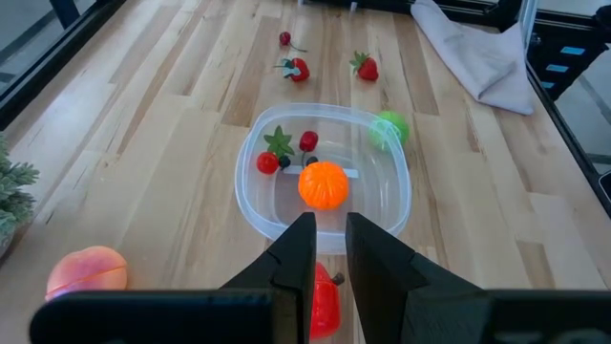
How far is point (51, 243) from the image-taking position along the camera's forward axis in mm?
281

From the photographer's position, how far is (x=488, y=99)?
46.9 centimetres

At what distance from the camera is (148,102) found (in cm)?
39.9

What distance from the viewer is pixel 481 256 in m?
0.32

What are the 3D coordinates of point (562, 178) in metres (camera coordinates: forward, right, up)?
(0.396, 0.330, -0.004)

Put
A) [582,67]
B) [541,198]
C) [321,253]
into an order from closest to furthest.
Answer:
[321,253]
[541,198]
[582,67]

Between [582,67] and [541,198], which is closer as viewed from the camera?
[541,198]

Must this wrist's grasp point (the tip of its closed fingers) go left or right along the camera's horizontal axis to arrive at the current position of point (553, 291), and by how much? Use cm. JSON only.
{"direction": "right", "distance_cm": 1.9}

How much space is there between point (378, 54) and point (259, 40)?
0.20 metres

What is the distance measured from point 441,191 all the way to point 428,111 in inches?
5.55

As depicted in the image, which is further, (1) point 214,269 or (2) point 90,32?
(2) point 90,32

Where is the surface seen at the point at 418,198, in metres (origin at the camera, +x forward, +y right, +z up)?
(0.354, 0.127, -0.026)

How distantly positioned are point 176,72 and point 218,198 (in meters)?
0.23

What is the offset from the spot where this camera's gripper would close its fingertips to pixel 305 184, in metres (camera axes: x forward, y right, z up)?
(0.207, -0.013, 0.009)

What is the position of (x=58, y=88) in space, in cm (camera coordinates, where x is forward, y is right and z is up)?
(39.9, -32.5, 11.3)

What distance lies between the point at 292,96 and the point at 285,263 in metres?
0.39

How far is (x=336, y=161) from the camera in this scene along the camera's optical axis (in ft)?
1.22

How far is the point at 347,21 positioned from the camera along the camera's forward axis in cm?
58.2

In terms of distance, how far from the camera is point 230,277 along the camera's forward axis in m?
0.28

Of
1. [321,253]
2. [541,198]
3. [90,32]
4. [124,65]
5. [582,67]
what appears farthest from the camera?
[582,67]

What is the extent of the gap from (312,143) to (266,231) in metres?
0.12

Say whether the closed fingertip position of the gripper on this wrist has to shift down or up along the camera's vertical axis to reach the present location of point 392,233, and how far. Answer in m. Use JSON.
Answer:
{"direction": "down", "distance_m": 0.041}

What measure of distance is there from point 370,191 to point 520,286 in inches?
6.84

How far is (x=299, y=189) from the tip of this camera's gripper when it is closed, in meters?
0.21

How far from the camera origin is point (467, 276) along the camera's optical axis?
304 mm

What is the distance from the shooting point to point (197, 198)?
1.064 ft

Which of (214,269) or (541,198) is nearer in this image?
(214,269)
